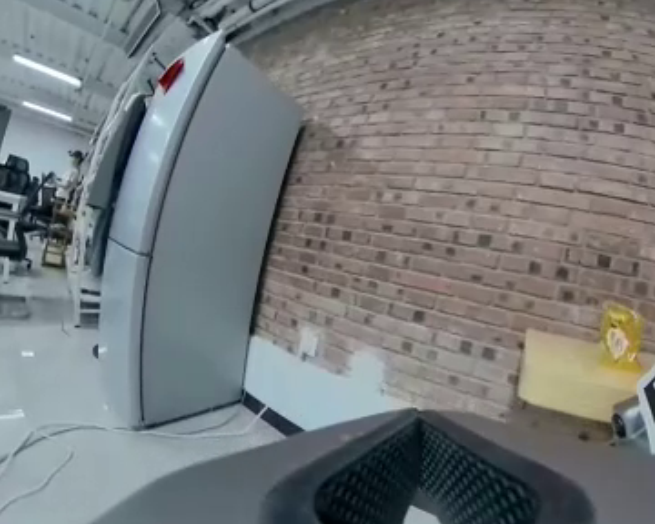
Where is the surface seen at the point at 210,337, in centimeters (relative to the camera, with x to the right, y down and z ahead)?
(-50.6, 30.8, 117.0)

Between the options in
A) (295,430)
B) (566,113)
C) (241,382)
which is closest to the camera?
(566,113)

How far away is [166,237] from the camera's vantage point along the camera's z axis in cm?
97.3

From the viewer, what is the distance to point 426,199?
0.927m

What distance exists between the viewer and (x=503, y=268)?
728mm

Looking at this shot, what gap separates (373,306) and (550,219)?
682 millimetres

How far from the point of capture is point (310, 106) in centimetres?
141.4

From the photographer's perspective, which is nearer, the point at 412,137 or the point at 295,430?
the point at 412,137

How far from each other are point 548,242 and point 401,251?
503mm

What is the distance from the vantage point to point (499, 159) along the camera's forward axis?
30.58 inches

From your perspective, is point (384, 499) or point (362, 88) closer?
point (384, 499)

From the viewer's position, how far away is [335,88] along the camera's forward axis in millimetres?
1327

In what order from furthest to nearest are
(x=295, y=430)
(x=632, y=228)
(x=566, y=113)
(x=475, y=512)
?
(x=295, y=430), (x=566, y=113), (x=632, y=228), (x=475, y=512)

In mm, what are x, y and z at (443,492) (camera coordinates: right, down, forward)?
(36, 85, 74)

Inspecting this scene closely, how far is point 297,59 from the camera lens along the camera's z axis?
1.610 meters

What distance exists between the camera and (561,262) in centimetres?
61.5

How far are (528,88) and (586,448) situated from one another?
116.3 centimetres

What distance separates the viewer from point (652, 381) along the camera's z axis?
82 millimetres

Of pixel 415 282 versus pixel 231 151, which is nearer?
pixel 415 282

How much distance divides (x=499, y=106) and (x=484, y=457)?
1120 mm

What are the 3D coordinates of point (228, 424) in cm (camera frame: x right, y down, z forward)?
(-47.1, 69.6, 113.3)

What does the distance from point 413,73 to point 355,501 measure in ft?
4.524

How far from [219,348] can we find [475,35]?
1.761 meters
